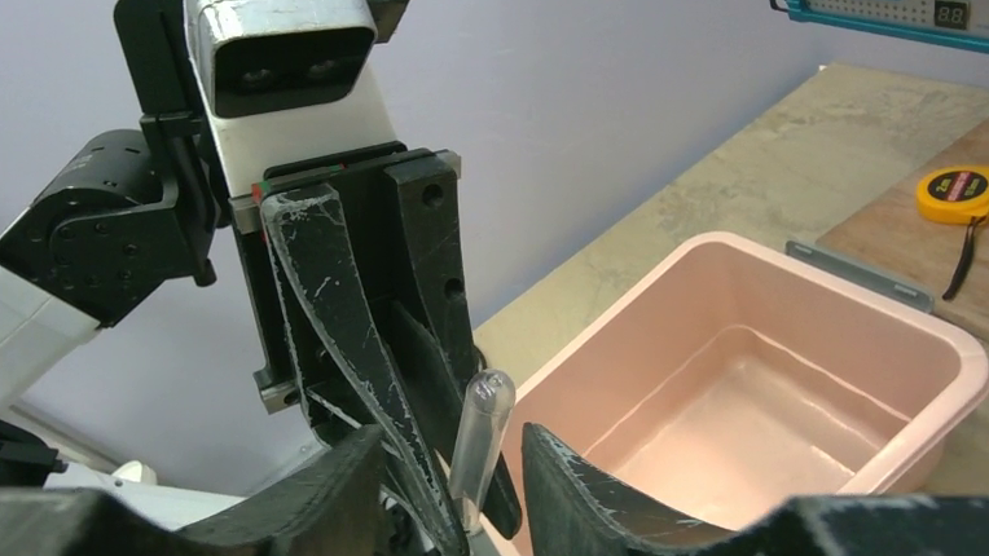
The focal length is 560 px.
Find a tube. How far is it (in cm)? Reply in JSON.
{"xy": [491, 389], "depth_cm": 13.4}
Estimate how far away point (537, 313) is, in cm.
70.9
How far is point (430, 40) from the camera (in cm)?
56.4
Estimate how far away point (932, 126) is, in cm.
58.2
